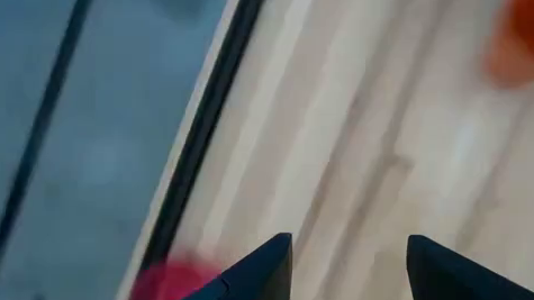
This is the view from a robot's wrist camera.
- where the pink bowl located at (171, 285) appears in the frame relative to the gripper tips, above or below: below
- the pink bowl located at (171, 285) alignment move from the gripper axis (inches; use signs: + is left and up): 6.6, -7.1
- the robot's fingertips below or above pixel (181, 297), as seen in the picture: above
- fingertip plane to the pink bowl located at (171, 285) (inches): 9.4
